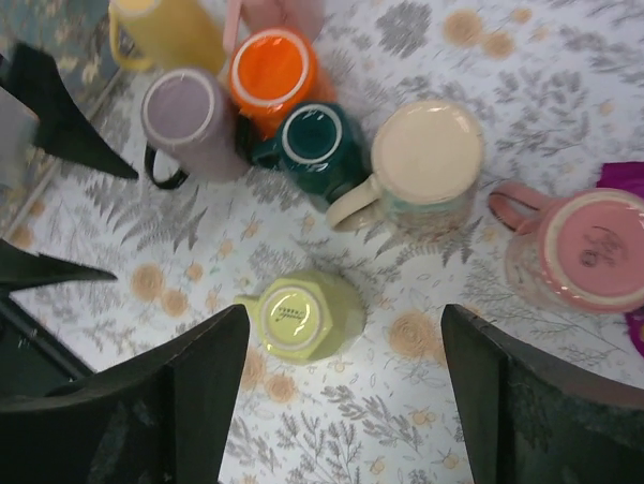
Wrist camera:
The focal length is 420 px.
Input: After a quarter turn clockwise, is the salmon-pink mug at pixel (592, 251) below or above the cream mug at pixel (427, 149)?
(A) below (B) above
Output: A
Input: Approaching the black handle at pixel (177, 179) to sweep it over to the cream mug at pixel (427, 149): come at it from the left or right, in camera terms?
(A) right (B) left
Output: B
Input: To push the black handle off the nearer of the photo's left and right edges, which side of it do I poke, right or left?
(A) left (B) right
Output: B
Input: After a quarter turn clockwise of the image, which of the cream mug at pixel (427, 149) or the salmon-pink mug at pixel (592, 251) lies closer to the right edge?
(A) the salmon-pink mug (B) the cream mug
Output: B
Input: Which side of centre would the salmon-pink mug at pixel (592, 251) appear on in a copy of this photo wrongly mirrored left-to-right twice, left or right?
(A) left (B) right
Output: B
